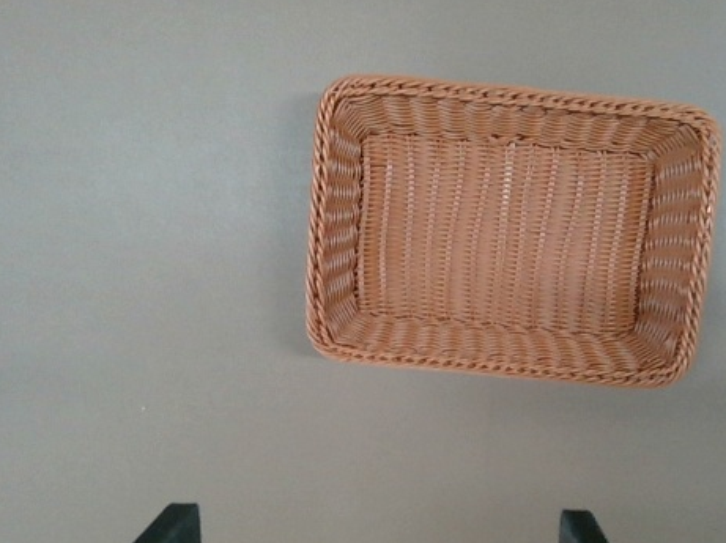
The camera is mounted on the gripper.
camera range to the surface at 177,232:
61.0 cm.
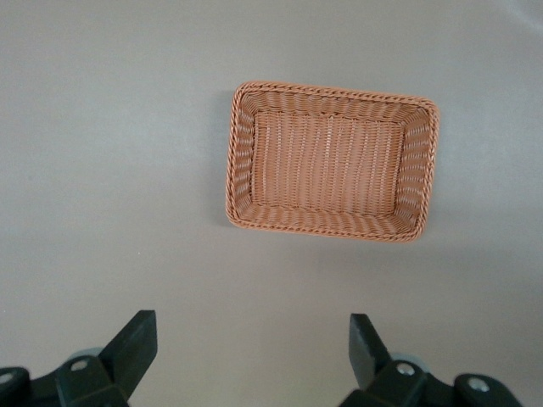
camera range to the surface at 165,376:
66.7 cm.
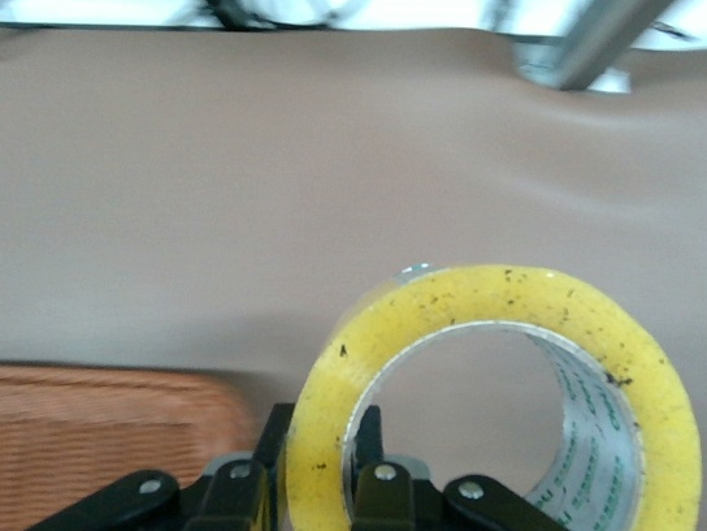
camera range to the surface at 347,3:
40.3 cm.
